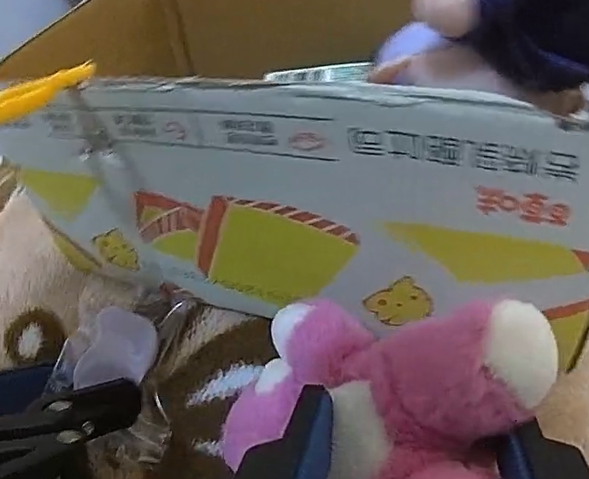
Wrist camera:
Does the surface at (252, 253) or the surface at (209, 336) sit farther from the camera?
The surface at (209, 336)

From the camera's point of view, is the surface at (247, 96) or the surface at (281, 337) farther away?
The surface at (281, 337)

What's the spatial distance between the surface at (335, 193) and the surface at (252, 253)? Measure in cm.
4.9 centimeters

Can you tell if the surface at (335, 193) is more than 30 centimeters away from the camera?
No

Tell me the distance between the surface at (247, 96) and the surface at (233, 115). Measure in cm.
0.9 centimeters

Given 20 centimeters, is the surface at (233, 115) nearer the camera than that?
Yes

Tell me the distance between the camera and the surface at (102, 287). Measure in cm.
25.2 centimeters

